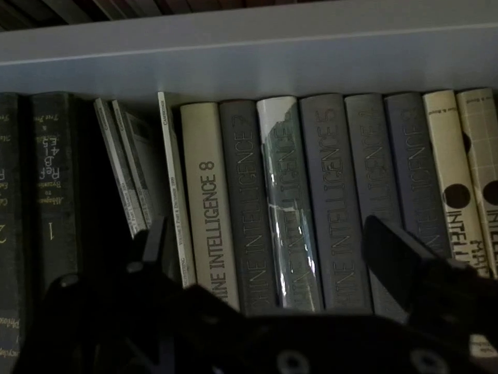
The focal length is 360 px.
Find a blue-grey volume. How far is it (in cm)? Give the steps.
Pixel: (344, 273)
Endpoints: (314, 208), (357, 202)
Span in pixels = sqrt((357 - 314)**2 + (208 - 202)**2) = 43 px
Physical span ~ 4.1 cm
Depth = focal length * physical span / span in pixels = 360 * 4.1 / 43 = 34.3 cm
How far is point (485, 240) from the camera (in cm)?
33.4
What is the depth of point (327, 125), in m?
0.347
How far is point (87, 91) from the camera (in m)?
0.325
